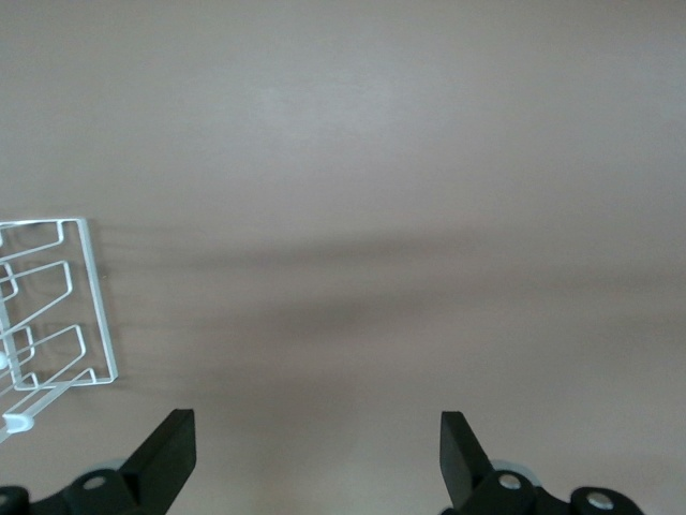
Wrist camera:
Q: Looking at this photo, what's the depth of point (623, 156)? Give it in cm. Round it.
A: 53 cm
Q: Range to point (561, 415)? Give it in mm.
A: 620 mm
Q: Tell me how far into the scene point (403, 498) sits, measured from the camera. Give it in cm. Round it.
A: 65 cm
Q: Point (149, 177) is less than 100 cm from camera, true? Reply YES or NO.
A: YES
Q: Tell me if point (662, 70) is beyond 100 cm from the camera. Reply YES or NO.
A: NO
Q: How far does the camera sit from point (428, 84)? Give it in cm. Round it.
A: 50 cm
